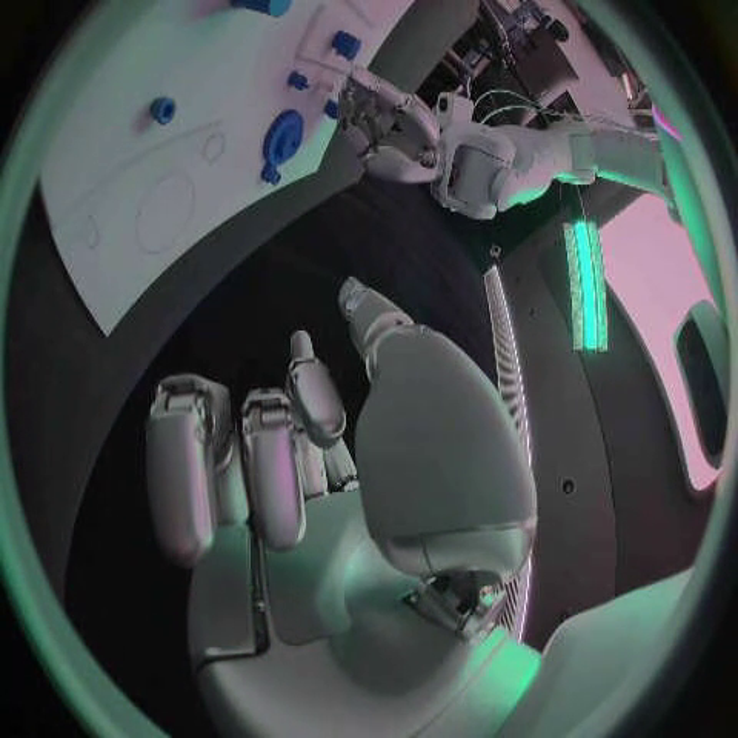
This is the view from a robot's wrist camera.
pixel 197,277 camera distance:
9 inches.
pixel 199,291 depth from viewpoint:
9 inches.
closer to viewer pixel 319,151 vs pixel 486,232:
Pixel 319,151.
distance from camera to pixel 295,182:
12 inches.
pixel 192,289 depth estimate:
9 inches.
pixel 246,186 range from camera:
8 inches.
